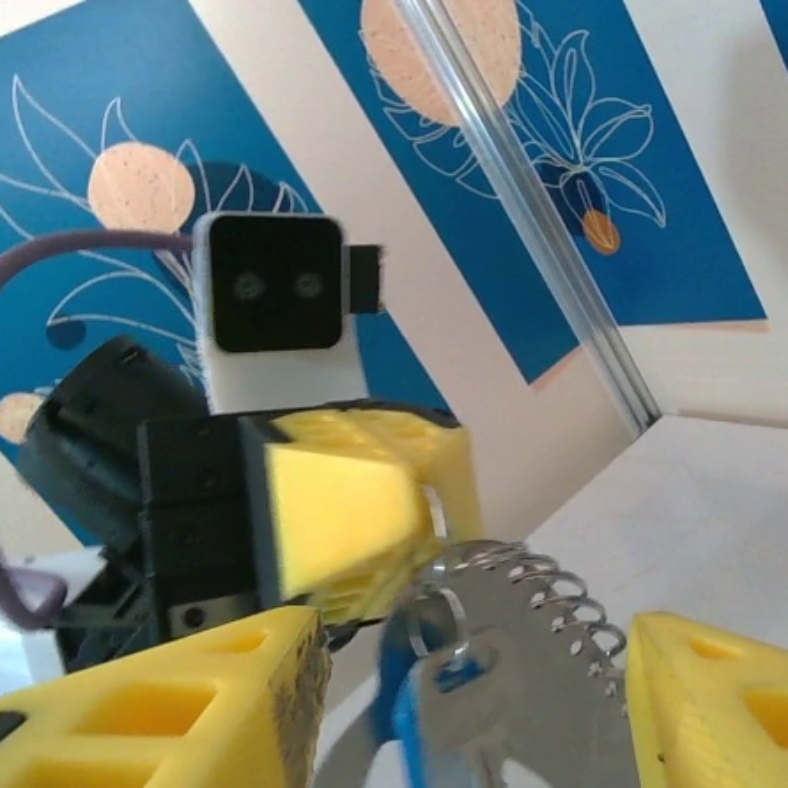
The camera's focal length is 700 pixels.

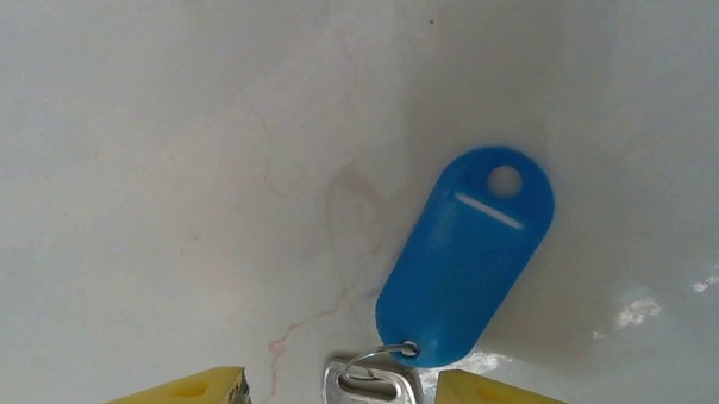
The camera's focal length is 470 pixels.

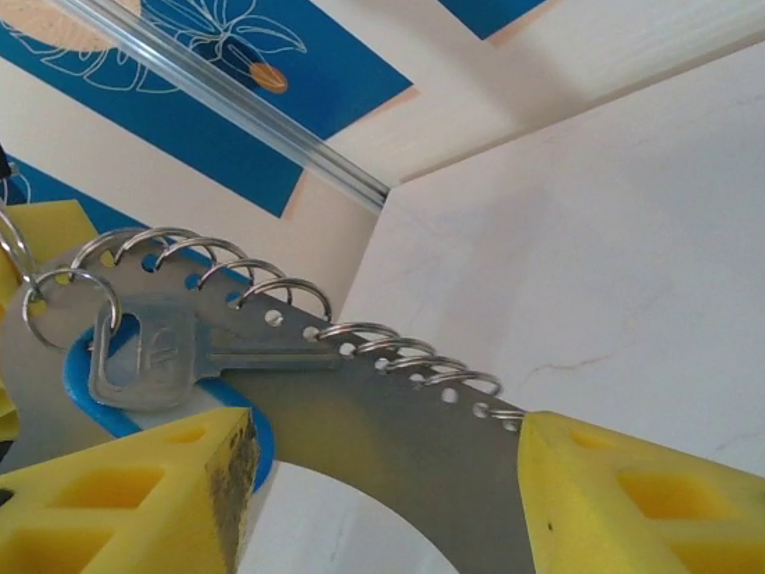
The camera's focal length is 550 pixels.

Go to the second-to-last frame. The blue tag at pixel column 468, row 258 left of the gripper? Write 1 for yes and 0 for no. 0
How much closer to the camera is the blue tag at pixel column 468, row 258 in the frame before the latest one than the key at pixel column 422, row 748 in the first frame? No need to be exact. 37 mm
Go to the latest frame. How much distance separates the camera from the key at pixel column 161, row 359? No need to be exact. 114 mm
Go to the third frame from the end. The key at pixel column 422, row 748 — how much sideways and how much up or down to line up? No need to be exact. left 10 mm and down 45 mm
